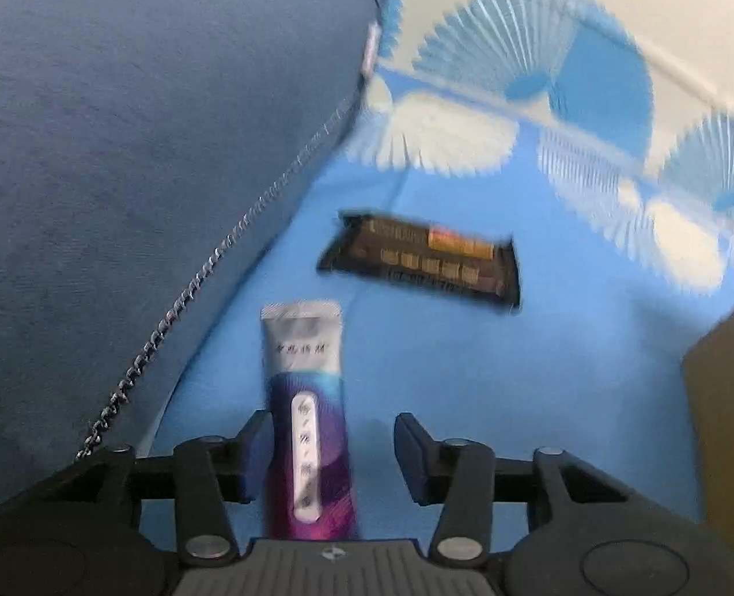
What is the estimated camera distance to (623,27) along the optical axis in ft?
1.09

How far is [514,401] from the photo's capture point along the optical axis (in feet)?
0.69

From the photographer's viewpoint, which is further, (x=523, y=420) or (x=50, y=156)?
(x=523, y=420)

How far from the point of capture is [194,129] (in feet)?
0.45

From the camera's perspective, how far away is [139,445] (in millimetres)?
156

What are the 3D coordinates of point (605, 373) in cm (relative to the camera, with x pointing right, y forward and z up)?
(15.1, 23.7, -4.5)

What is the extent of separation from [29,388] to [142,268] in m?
0.06

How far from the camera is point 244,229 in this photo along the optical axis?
8.51 inches

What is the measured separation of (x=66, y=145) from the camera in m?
0.09

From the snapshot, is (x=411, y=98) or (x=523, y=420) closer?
(x=523, y=420)

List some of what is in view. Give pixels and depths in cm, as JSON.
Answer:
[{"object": "blue fan-print sheet", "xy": [579, 372], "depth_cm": 23.2}, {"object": "slim purple-and-silver foil snack stick", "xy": [311, 424], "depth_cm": 14.7}]

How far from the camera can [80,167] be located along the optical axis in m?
0.09

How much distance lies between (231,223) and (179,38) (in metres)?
0.10

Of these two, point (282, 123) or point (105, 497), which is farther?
point (282, 123)

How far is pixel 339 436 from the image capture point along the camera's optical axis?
148mm

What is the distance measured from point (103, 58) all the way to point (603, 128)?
1.538 feet

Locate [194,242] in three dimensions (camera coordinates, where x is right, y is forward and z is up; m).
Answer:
(-0.071, 0.166, 0.023)

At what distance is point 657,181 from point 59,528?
557mm
